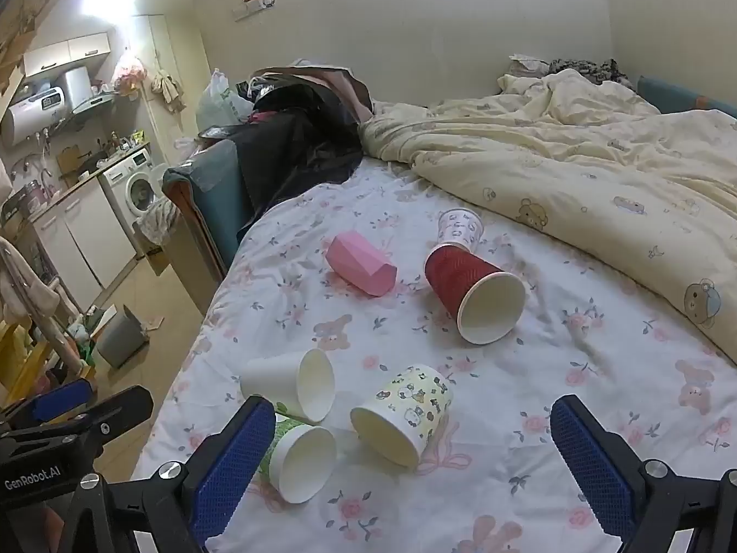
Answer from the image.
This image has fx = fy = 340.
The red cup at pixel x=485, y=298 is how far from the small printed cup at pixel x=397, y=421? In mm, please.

166 mm.

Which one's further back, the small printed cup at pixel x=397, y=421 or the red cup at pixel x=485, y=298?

The red cup.

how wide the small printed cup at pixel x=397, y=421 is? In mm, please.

56 mm.

